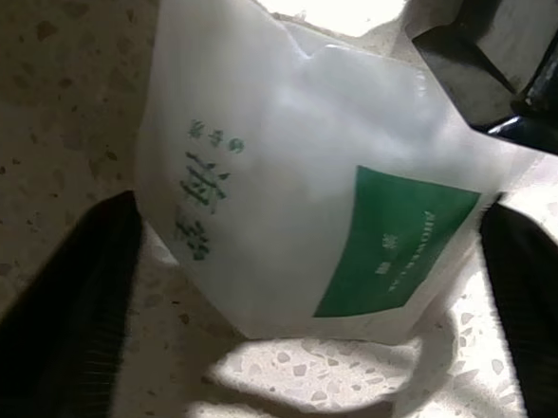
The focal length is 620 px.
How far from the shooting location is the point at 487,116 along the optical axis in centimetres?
8.5

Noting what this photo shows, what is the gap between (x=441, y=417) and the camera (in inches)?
6.61

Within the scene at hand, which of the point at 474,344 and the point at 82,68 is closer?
the point at 82,68

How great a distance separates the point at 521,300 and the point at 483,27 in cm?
4.6

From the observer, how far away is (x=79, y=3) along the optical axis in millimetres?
116

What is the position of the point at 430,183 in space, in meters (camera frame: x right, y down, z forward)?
(0.028, -0.005, 0.114)

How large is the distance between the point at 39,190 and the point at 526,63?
0.098m

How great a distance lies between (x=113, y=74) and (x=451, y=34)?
6.4 cm

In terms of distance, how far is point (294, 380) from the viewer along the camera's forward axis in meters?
0.159

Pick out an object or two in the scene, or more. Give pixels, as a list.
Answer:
- green-marked pouch (318, 212)

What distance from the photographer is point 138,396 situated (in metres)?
0.159

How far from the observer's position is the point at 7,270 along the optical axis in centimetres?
14.0

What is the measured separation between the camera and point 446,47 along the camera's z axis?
0.362 feet

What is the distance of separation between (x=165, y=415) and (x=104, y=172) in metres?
0.070

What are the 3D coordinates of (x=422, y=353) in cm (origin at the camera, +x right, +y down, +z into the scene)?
(3.7, 3.7, 15.8)

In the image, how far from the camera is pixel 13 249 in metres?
0.138
